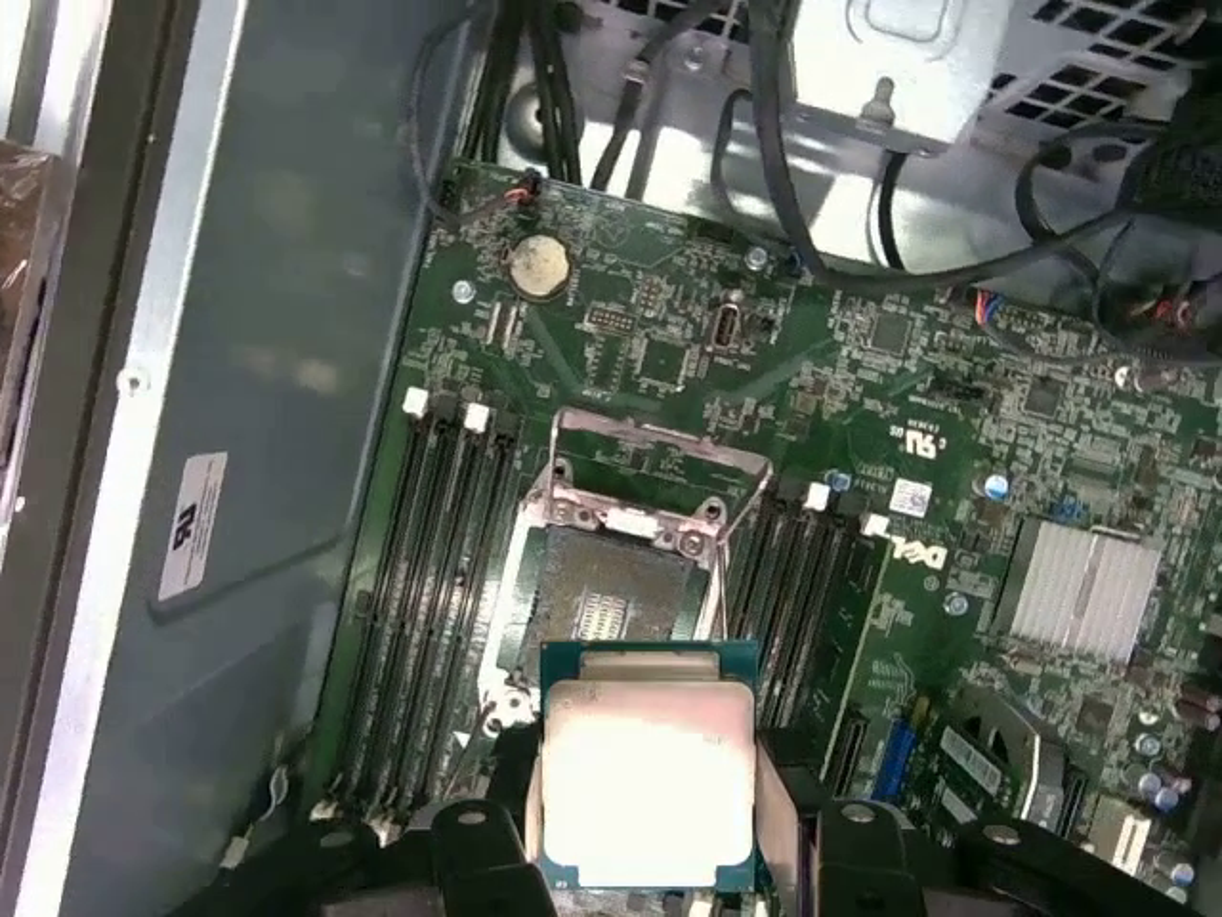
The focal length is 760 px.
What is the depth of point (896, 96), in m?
0.18
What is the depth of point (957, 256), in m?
0.27
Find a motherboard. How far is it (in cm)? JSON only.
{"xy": [957, 533], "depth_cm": 26.8}
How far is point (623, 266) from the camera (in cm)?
26.1
